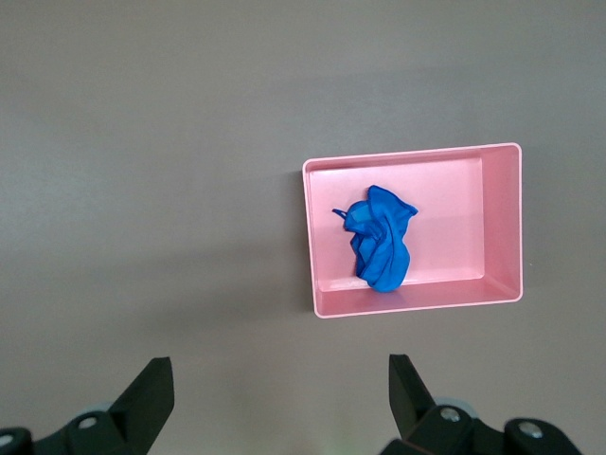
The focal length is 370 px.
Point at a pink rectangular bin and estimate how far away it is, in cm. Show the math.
Location: (464, 236)
Edges: (309, 239), (520, 222)
Size in the image = √((520 - 309)² + (239 - 222)²) = 212 px
True size ≈ 33.6 cm
Depth = focal length · true size / size in the image = 370 · 33.6 / 212 = 58.6 cm
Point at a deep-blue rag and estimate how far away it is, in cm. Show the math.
Location: (377, 220)
Edges: (367, 191), (401, 282)
Size in the image = √((401 - 367)² + (282 - 191)²) = 97 px
True size ≈ 16.4 cm
Depth = focal length · true size / size in the image = 370 · 16.4 / 97 = 62.6 cm
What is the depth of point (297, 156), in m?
0.627
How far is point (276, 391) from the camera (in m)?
0.684
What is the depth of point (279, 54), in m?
0.604
